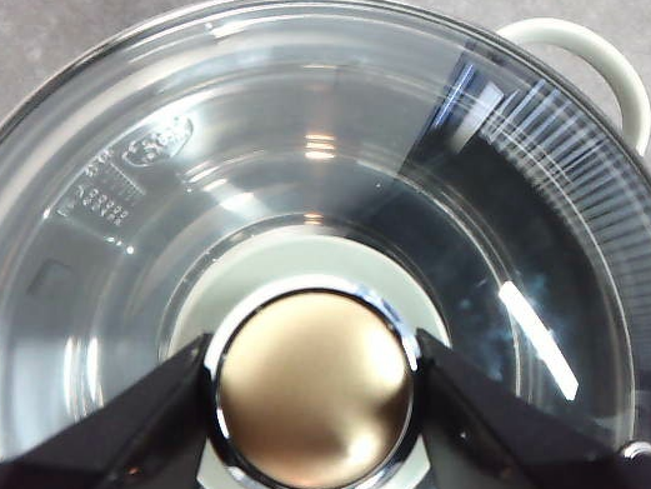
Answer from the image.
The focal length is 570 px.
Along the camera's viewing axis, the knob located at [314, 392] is 10.6 cm out.
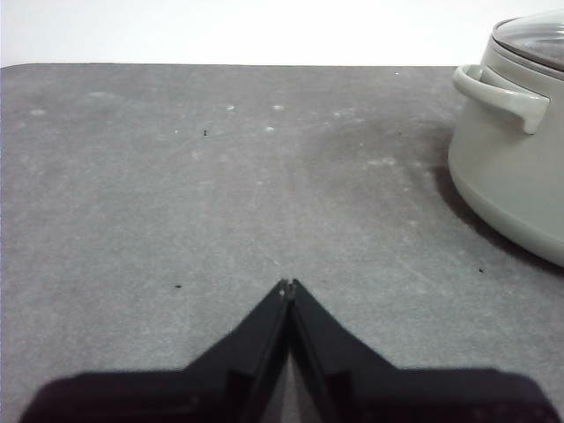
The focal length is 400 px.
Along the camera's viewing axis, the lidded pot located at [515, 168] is 28.0 cm out.
